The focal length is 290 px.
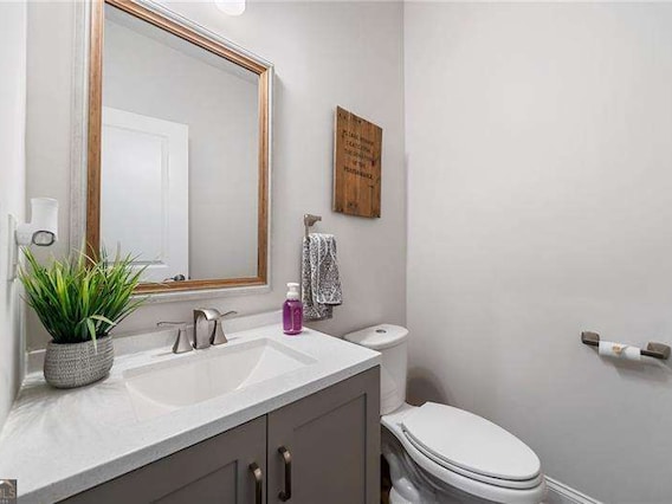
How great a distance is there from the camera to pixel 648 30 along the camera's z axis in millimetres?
1102

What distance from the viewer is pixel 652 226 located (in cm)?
111

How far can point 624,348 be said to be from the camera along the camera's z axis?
1122 millimetres

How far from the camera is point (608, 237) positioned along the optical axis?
119 centimetres

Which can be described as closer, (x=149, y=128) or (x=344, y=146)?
(x=149, y=128)

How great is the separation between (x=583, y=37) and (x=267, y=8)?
126cm

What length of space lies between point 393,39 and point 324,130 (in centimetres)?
86

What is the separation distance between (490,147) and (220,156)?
4.11 feet

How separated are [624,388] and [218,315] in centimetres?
150

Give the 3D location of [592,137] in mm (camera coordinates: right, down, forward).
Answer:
(1001, -450, 1215)

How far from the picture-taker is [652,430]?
1111mm

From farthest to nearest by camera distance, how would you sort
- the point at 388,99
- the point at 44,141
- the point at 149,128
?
1. the point at 388,99
2. the point at 149,128
3. the point at 44,141

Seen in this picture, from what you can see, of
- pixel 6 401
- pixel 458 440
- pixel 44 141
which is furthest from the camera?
pixel 458 440

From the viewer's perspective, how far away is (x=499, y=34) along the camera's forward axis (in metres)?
1.44

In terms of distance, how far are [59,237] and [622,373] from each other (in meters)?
1.89

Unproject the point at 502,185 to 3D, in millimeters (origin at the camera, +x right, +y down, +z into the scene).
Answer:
(781, -318, 1443)

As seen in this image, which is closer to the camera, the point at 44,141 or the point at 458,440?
the point at 44,141

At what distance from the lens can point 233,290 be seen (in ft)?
3.40

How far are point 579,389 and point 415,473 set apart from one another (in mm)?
749

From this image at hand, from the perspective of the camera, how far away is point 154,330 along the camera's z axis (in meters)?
0.85

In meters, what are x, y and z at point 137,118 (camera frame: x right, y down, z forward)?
(-0.59, -0.40, 0.85)

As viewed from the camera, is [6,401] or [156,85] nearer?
[6,401]

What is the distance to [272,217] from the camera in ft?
3.78
